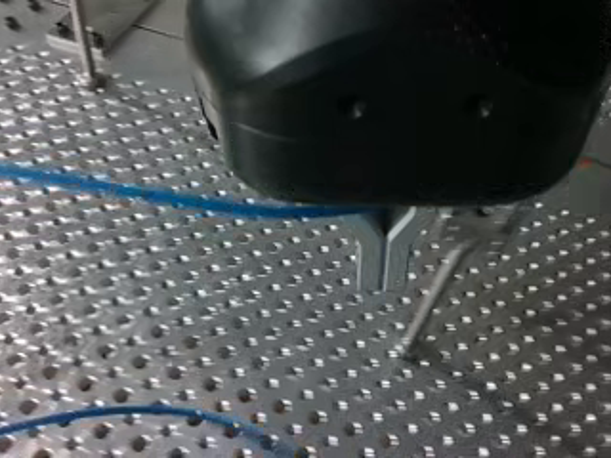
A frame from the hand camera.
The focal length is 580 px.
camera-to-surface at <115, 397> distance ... 31.0cm.
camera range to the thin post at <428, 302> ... 30.6cm.
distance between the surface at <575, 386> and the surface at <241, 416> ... 19.9cm.
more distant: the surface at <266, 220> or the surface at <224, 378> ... The surface at <266, 220>.
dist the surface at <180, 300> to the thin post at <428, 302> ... 14.6cm.
